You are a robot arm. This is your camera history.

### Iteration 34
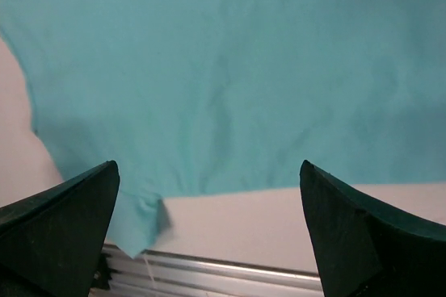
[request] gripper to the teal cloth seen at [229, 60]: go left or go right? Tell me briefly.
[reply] Hmm, right.
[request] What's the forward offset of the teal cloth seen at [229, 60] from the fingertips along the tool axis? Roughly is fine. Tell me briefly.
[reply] 19cm or so.

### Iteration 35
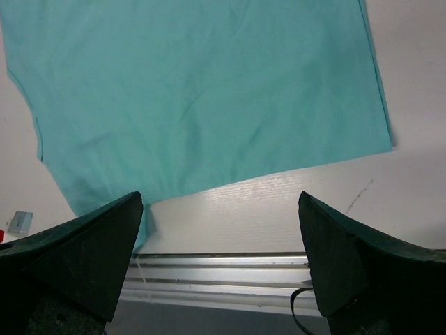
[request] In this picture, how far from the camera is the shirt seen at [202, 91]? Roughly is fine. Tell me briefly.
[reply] Around 36cm.
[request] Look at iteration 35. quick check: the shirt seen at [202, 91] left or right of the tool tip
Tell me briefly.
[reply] Left for the shirt seen at [202, 91].
